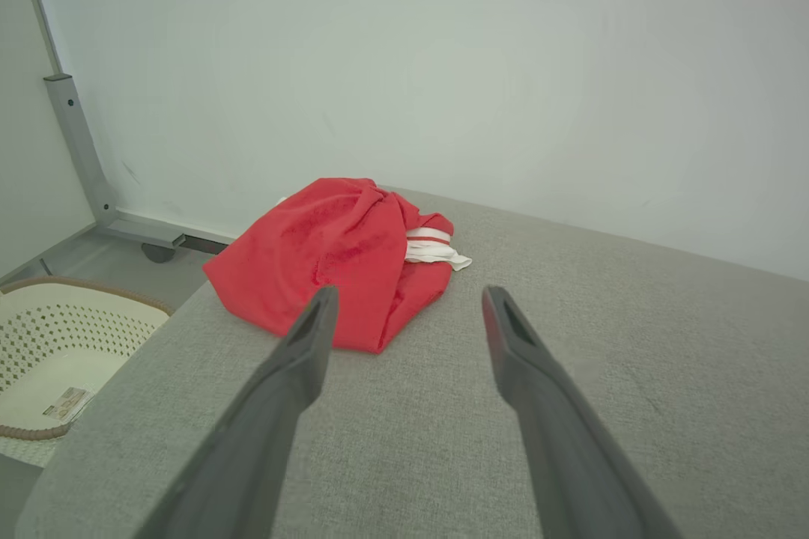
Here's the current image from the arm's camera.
[request] Grasp planning: width of the garment?
[reply] That'd be about 15.1 cm.
